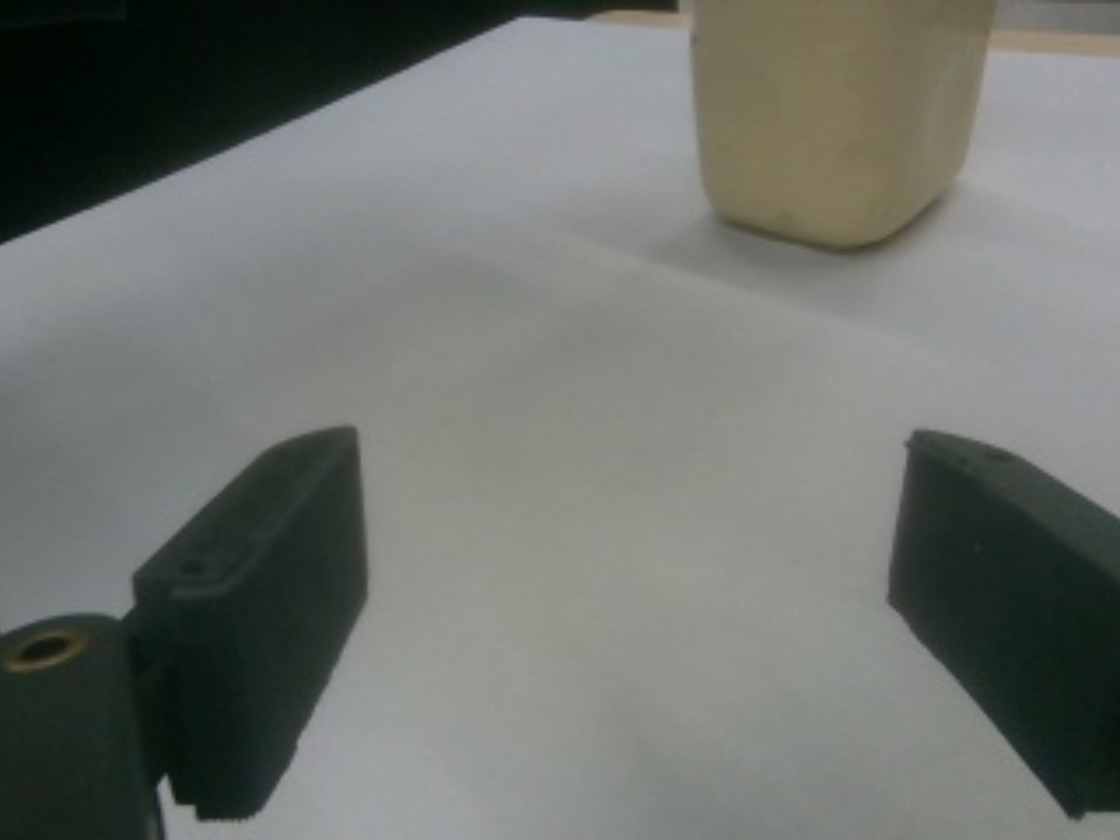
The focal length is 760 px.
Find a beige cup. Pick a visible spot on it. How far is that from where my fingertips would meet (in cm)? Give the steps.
Where the fingertips would meet: at (619, 464), depth ≈ 11.2 cm
Beige cup: at (834, 78), depth ≈ 23.8 cm
Ahead = object depth - fingertip depth = 23.8 - 11.2 = 12.6 cm
Right of the fingertips ≈ 7.8 cm
Down from the fingertips ≈ -11.4 cm
Total distance = sqrt(ahead^2 + right^2 + down^2) = sqrt(12.6^2 + 7.8^2 + (-11.4)^2) = 18.7 cm
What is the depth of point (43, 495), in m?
0.258
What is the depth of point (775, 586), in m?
0.180
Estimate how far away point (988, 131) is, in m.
0.336
